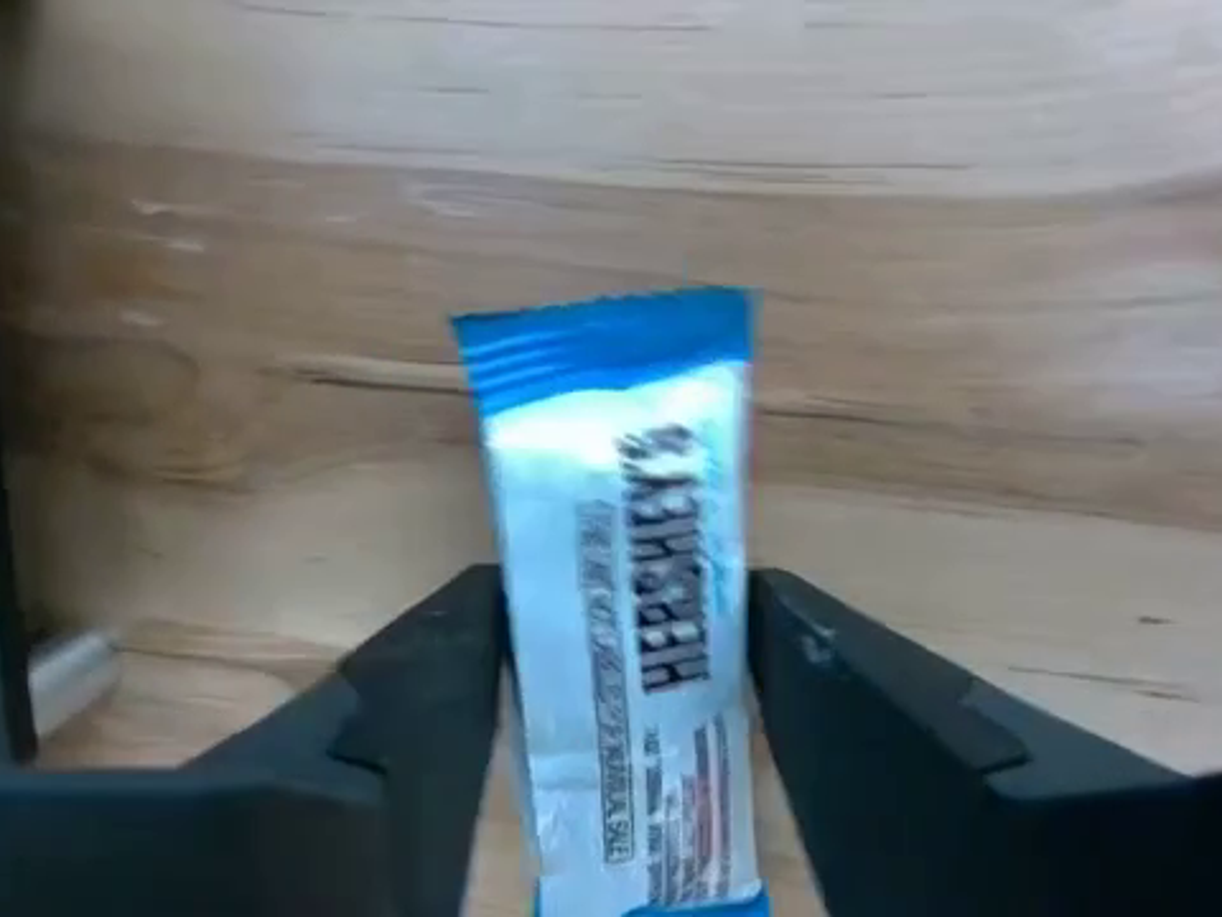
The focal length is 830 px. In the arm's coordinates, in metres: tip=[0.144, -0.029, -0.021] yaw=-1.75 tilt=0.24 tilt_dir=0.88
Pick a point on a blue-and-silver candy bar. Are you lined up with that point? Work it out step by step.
Blue-and-silver candy bar: at (635, 599)
Going straight down, the gripper lands at: (642, 610)
Gap right in the image ≈ 0.002 m
Gap up in the image ≈ 0.008 m
Image right, in the arm's axes = (cos(yaw), sin(yaw)) = (cos(-1.75), sin(-1.75)) = (-0.178, -0.984)
Image up, in the arm's axes = (-sin(yaw), cos(yaw)) = (0.984, -0.178)
Move = gap right × image right + gap up × image up = 0.002 × (-0.178, -0.984) + 0.008 × (0.984, -0.178) = (0.008, -0.003) m
Goal = tip + move = (0.144, -0.029) + (0.008, -0.003) = (0.152, -0.032) m
Distance to move = √(0.008² + (-0.003)²) = 0.009 m
Lined up (within 0.02 m)? 0.009 < 0.02, so yes
